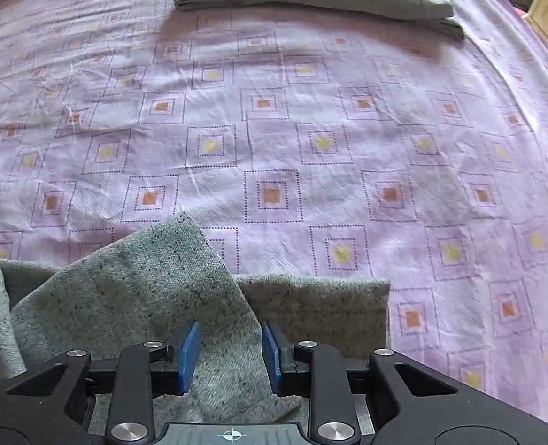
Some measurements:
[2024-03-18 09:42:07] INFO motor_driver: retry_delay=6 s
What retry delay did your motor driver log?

6 s

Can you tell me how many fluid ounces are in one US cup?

There are 8 US fluid ounces in one US cup.

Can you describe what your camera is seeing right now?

I see a pale purple sheet printed with rows of small squares, some with orange centres and some with yellow ones. A grey-green cloth lies folded near my gripper, and another piece of similar cloth is at the top edge. My dark gripper with two blue fingertips shows along the bottom.

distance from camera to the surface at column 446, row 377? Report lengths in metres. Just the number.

0.074

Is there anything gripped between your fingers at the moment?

No, my fingers are open and don't seem to be gripping anything, though the grey-green cloth is right by them.

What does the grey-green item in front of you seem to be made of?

Soft woven or knitted fabric

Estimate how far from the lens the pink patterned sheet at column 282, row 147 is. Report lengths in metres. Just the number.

0.241

